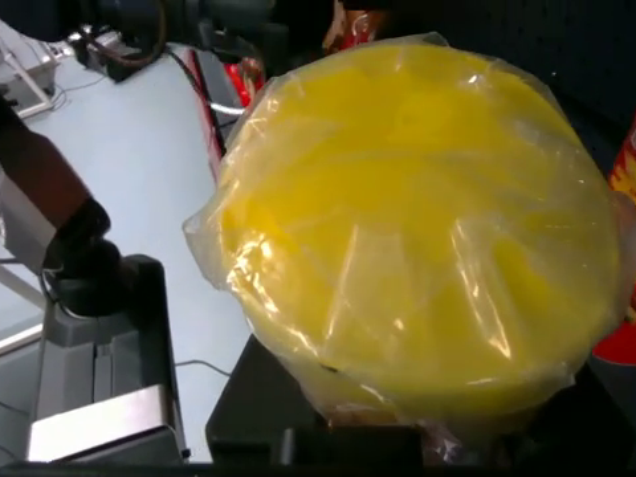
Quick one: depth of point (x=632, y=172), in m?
0.185 meters
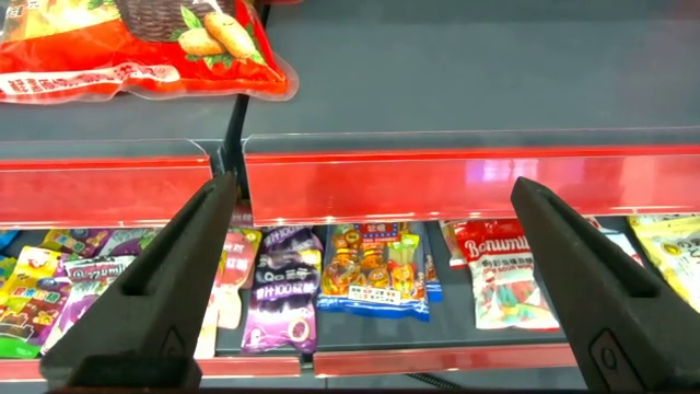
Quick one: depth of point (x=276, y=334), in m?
0.475 meters
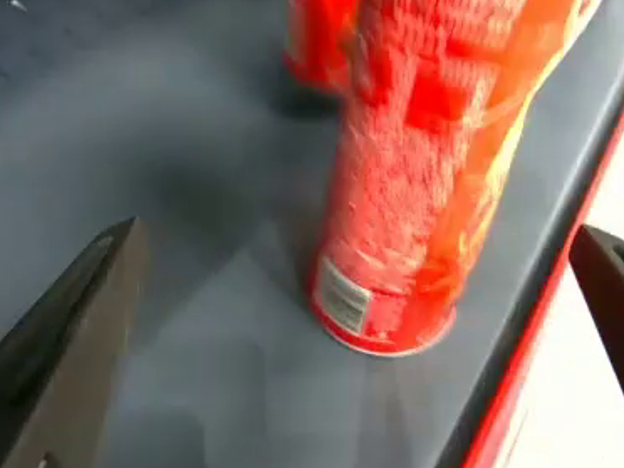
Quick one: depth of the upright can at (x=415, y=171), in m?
0.139 meters
